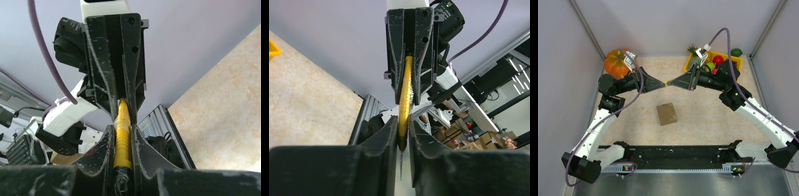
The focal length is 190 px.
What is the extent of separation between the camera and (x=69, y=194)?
3.1 centimetres

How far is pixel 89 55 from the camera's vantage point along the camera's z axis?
235 mm

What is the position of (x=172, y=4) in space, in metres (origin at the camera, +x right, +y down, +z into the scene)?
(0.142, -0.316, 0.650)

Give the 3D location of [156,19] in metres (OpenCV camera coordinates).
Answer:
(0.090, -0.276, 0.668)

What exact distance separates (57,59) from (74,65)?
0.031 meters

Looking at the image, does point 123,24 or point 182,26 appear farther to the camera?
point 182,26

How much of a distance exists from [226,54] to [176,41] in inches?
8.89

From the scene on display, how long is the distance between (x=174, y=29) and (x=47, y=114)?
52.1cm

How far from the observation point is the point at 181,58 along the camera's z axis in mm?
765

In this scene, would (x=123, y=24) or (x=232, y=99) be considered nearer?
(x=123, y=24)

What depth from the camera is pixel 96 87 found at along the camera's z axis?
23.1cm

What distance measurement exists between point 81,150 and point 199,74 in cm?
57.7

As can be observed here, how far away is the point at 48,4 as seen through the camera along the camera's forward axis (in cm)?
60.2

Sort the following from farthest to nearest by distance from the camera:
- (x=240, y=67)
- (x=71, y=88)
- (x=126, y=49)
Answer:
1. (x=71, y=88)
2. (x=240, y=67)
3. (x=126, y=49)

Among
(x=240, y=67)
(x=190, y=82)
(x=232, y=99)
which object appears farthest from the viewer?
(x=190, y=82)

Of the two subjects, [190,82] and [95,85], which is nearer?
[95,85]

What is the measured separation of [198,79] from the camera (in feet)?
2.715

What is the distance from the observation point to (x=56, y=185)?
0.032 metres

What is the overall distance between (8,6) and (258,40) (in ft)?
2.689

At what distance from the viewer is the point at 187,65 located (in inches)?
30.84

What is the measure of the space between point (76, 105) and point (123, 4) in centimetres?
25.1

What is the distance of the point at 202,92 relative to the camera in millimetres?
713

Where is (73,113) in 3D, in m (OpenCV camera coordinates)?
(-0.131, 0.036, 0.433)
